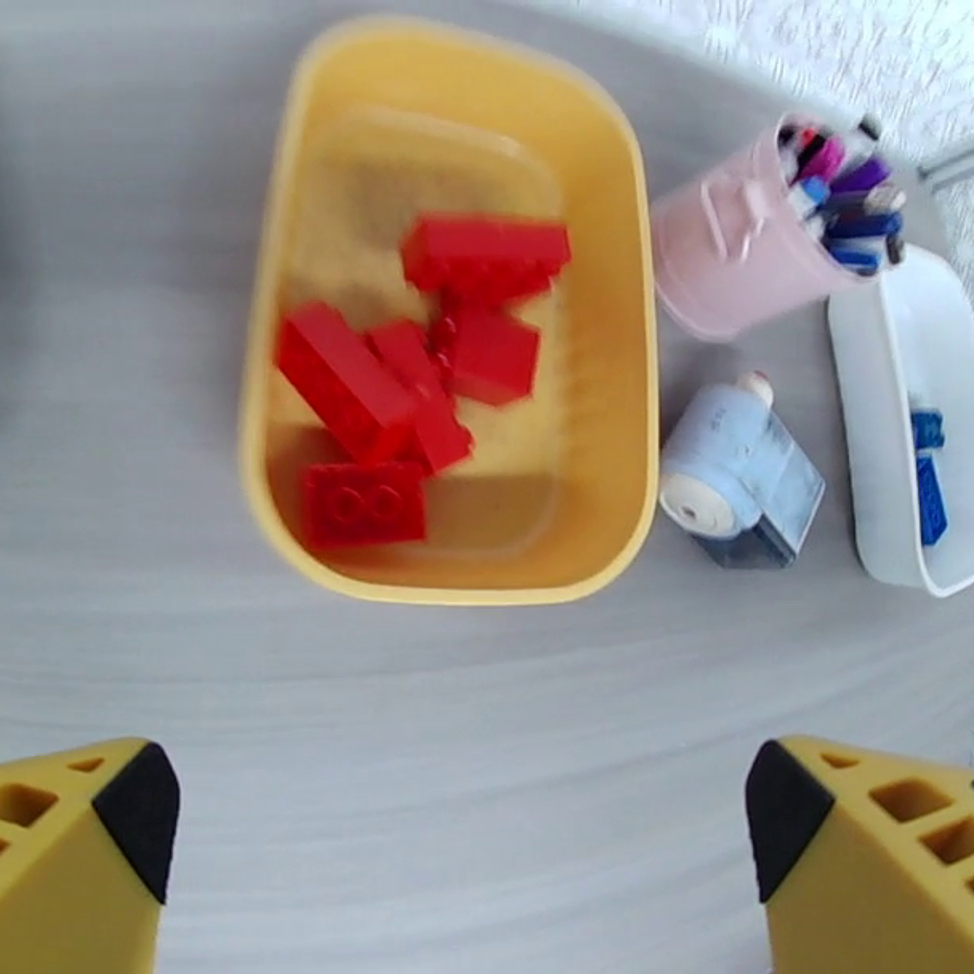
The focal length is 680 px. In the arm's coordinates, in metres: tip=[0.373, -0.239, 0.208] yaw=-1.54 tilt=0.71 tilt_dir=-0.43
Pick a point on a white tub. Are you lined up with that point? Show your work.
White tub: at (925, 577)
Spot straight below the gripper: (272, 651)
Gap right in the image ≈ 0.394 m
Gap up in the image ≈ 0.020 m
Image right, in the arm's axes = (cos(yaw), sin(yaw)) = (cos(-1.54), sin(-1.54)) = (0.031, -1.000)
Image up, in the arm's axes = (-sin(yaw), cos(yaw)) = (1.000, 0.031)
Move = gap right × image right + gap up × image up = 0.394 × (0.031, -1.000) + 0.020 × (1.000, 0.031) = (0.032, -0.393) m
New position = tip + move = (0.373, -0.239) + (0.032, -0.393) = (0.405, -0.632) m
Distance to move = √(0.032² + (-0.393)²) = 0.394 m
Lined up (within 0.02 m)? 0.394 ≥ 0.02, so no
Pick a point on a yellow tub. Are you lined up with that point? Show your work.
Yellow tub: at (265, 369)
Spot straight below the gripper: (272, 651)
Gap right in the image ≈ -0.015 m
Gap up in the image ≈ 0.103 m
Image right, in the arm's axes = (cos(yaw), sin(yaw)) = (cos(-1.54), sin(-1.54)) = (0.031, -1.000)
Image up, in the arm's axes = (-sin(yaw), cos(yaw)) = (1.000, 0.031)
Move = gap right × image right + gap up × image up = -0.015 × (0.031, -1.000) + 0.103 × (1.000, 0.031) = (0.103, 0.018) m
New position = tip + move = (0.373, -0.239) + (0.103, 0.018) = (0.476, -0.221) m
Distance to move = √(0.103² + 0.018²) = 0.105 m
Lined up (within 0.02 m)? 0.105 ≥ 0.02, so no
